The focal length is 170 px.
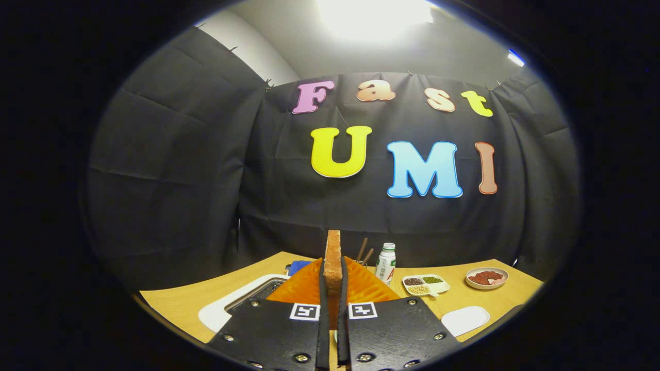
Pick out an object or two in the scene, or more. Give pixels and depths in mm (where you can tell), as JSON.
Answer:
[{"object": "small white bottle", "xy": [385, 262], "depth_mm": 423}, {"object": "white toaster", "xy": [221, 312]}, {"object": "white tray", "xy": [465, 319]}, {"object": "wooden table", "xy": [180, 304]}]

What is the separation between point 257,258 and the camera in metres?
0.856

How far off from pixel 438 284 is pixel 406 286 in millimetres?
123

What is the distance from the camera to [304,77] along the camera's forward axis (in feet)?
5.805

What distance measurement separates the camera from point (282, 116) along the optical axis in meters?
0.928

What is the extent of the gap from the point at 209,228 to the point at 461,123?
4.915ft

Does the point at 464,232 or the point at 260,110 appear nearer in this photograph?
the point at 464,232

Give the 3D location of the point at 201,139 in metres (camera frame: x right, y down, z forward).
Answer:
(-0.704, -0.317, 0.642)

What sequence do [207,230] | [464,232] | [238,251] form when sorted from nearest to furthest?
[464,232], [207,230], [238,251]

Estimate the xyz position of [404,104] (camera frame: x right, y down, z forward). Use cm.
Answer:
(36.8, -53.1, 72.6)

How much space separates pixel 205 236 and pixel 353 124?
41.42 inches

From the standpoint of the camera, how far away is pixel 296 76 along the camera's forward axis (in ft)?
5.481

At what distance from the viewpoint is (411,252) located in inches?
24.96

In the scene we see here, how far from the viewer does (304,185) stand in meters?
0.808

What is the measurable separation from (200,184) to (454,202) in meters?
1.228

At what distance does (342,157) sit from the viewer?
0.777 metres

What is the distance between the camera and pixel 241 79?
2.460 feet
